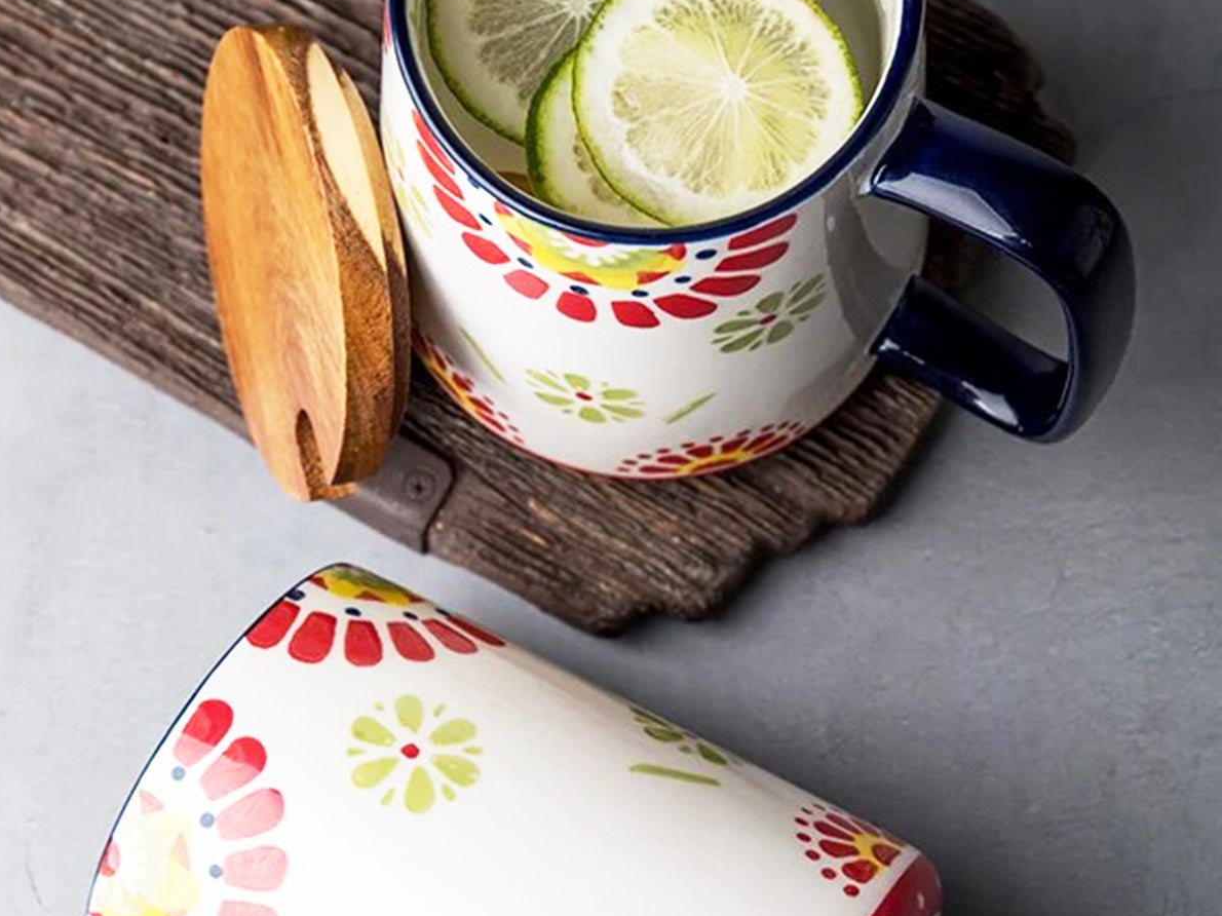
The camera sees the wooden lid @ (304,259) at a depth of 64.6 cm.
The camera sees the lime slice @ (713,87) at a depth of 60.5 cm.
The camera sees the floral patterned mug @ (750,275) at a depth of 59.9 cm.
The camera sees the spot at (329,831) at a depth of 60.1 cm.
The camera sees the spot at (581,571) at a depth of 68.4 cm.
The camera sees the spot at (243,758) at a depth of 60.5 cm.
